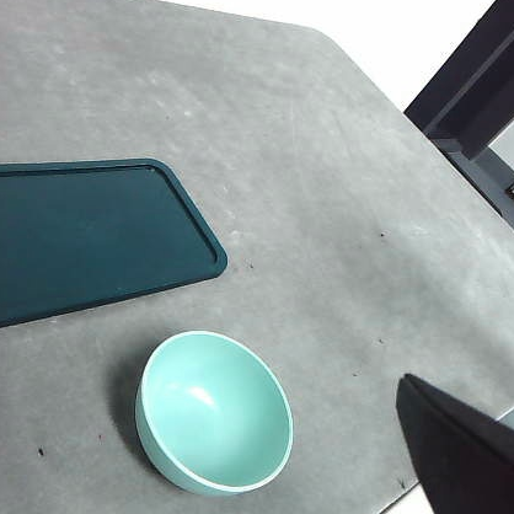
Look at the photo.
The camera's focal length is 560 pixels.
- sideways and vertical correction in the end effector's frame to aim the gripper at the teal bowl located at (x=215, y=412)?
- right 0.6 inches and down 7.9 inches
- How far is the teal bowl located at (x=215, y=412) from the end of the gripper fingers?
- 13.2 inches
